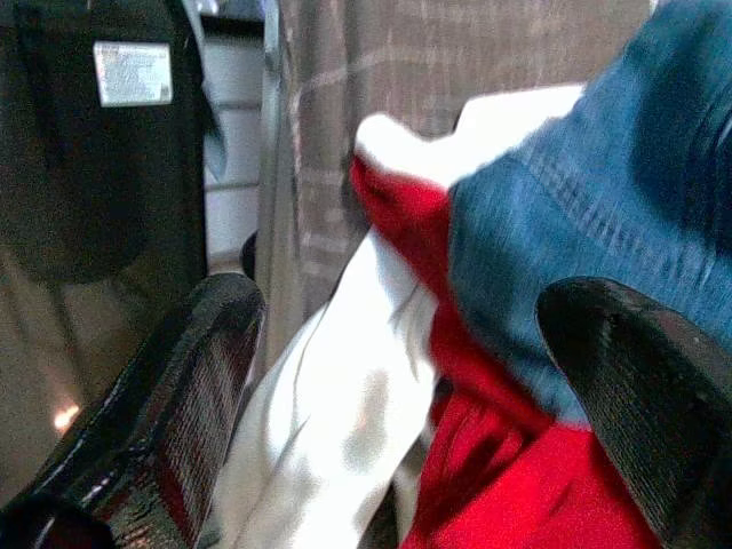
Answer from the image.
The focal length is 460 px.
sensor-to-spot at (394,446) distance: 7.6 inches
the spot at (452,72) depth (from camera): 9.1 inches
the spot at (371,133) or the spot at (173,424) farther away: The spot at (371,133)
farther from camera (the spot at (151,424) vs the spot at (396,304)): The spot at (396,304)
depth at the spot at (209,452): 3.0 inches
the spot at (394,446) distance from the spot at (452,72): 7.1 inches
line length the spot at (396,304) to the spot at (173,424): 6.5 inches
